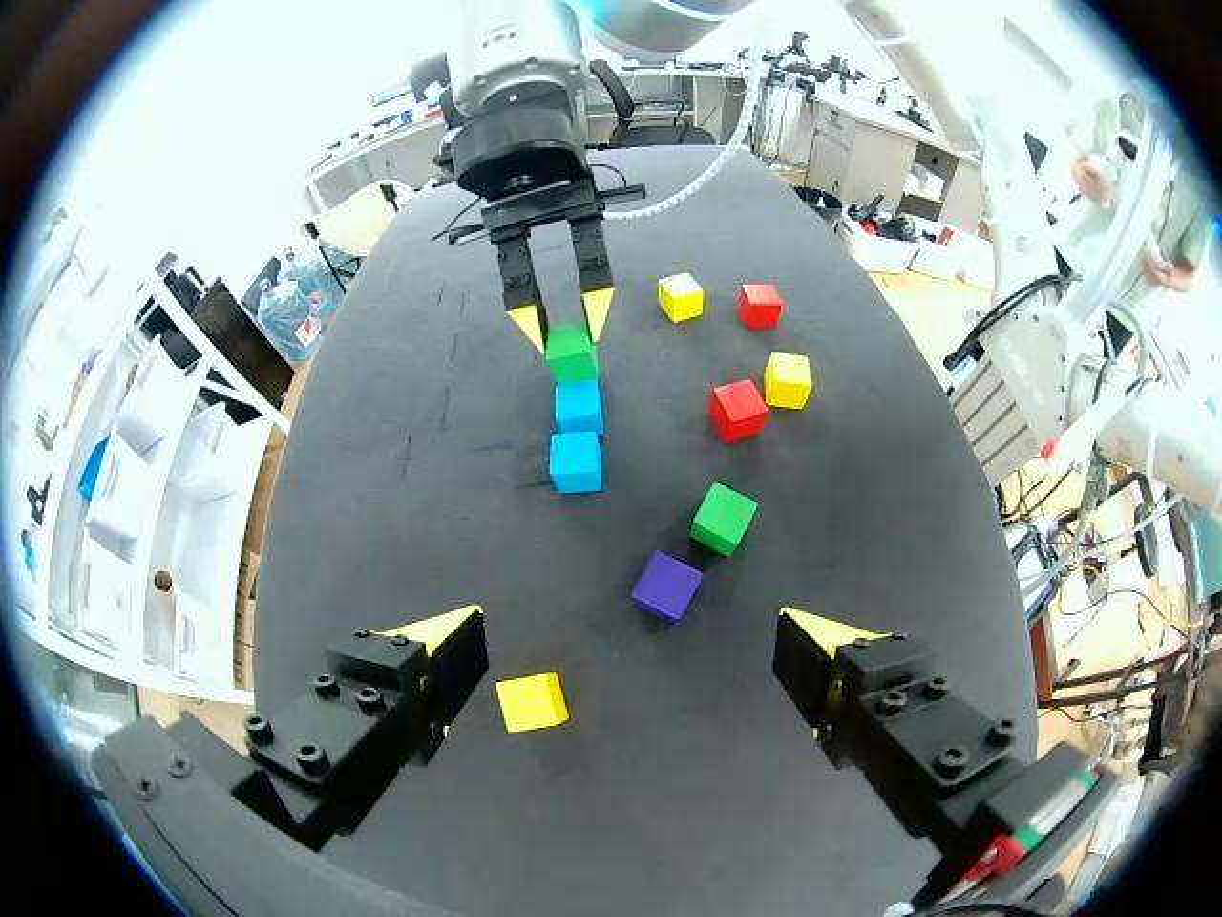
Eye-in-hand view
**Of the yellow cube near (x=531, y=702) and the blue cube near (x=575, y=449), which sits deeper in the scene?**
blue cube

**Confirm or deny: the purple cube near (x=669, y=583) is wider than 10 mm. (yes/no)**
Yes.

